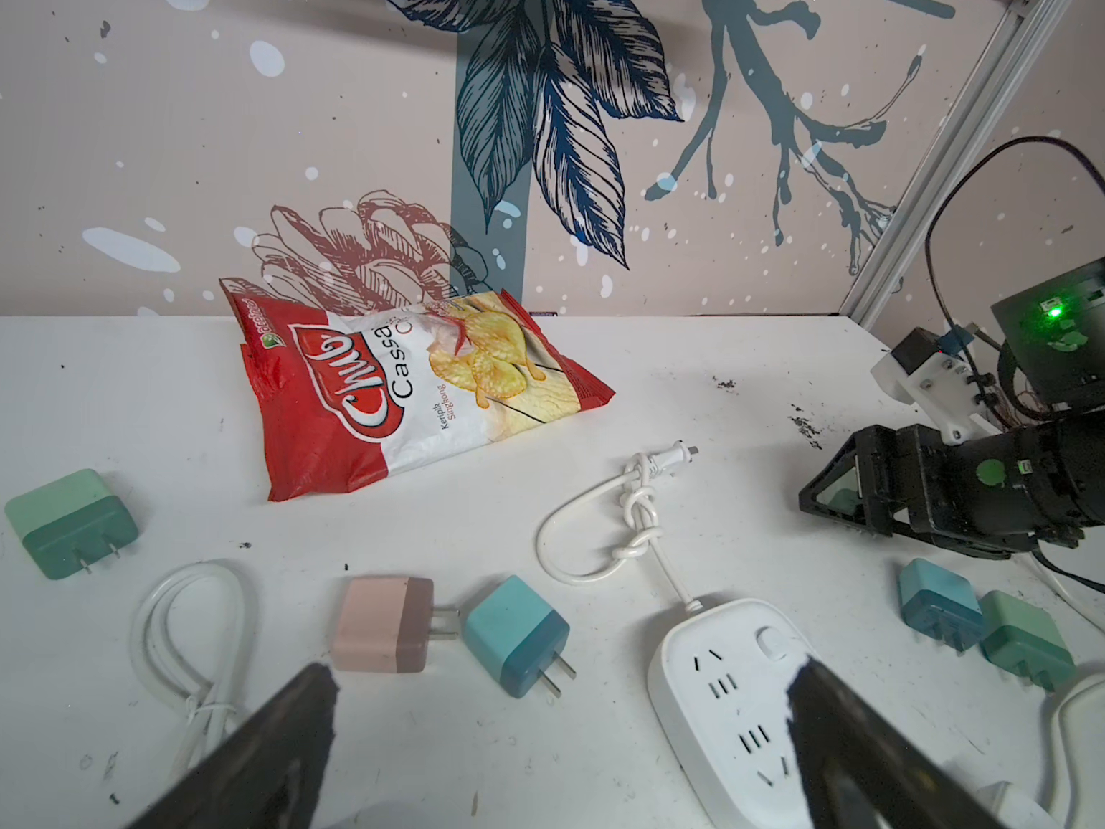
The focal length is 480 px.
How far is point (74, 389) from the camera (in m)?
0.360
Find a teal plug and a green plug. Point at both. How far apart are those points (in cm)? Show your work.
Teal plug: pixel (513, 626), depth ≈ 26.2 cm
Green plug: pixel (72, 521), depth ≈ 25.9 cm
Offset across the image ≈ 24.1 cm
Depth offset = 26.2 - 25.9 = 0.3 cm
Straight-line distance = sqrt(offset across the image^2 + depth offset^2) = sqrt(24.1^2 + 0.3^2) = 24.1 cm
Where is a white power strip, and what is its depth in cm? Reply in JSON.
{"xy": [728, 662], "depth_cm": 26.6}
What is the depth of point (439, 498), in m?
0.350
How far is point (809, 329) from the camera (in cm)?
69.6
